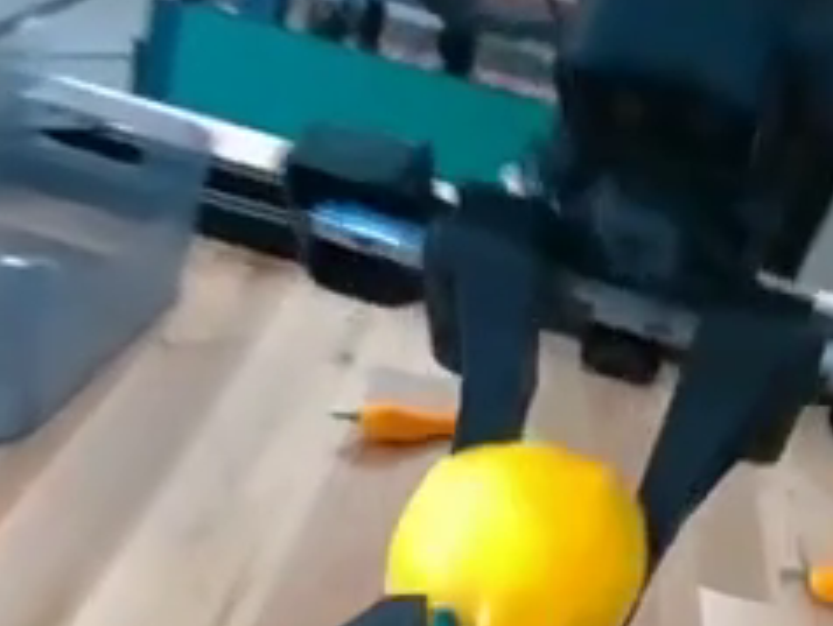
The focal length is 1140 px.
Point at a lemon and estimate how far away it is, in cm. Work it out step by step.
Location: (519, 540)
Edges: (396, 525), (631, 604)
Span in the image = √((631 - 396)² + (604 - 525)²) = 248 px
Physical span ≈ 4.9 cm
Distance from the camera = focal length · physical span / span in the image = 1140 · 4.9 / 248 = 22.5 cm
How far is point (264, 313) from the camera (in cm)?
58.0
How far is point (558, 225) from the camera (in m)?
0.280
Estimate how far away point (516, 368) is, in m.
0.266
